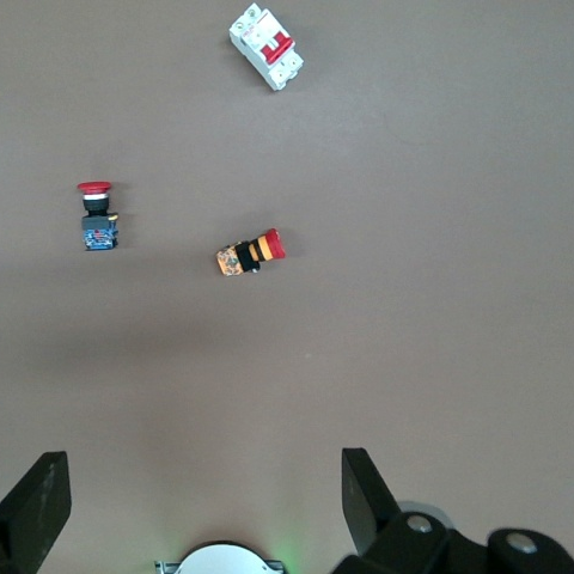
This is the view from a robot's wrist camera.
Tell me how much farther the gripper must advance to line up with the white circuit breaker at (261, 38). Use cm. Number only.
32.4
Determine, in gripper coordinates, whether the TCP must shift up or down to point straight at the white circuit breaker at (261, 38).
up
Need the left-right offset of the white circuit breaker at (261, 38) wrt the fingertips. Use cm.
3.9 to the right
